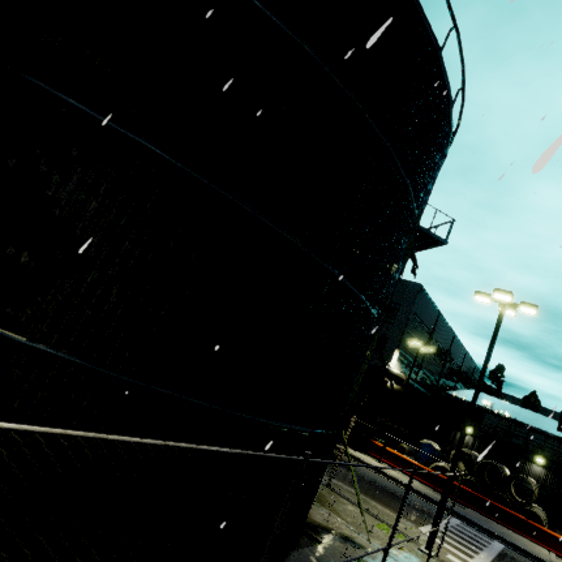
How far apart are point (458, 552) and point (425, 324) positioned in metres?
24.9

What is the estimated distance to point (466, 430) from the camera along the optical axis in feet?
52.1

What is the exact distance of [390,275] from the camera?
35.7ft

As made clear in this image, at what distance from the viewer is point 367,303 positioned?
31.8ft

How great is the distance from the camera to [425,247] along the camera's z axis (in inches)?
709

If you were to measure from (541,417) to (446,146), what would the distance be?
42.7 metres

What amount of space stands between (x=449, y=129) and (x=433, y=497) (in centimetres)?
2451

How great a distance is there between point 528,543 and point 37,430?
32582 mm

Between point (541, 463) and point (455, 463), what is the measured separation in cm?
2629

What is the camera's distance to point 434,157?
37.0 feet

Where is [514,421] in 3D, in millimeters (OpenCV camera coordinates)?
(21298, 12610, 37072)

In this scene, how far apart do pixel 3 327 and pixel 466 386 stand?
64441 mm

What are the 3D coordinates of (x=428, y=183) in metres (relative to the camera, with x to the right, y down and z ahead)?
(4.24, -2.82, 11.48)

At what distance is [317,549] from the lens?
11.0 metres

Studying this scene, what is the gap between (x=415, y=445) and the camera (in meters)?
46.6

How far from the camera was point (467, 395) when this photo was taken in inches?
1699

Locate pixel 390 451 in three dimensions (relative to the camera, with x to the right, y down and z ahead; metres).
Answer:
(8.92, 13.48, 33.46)

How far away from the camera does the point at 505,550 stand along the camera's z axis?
72.3 ft
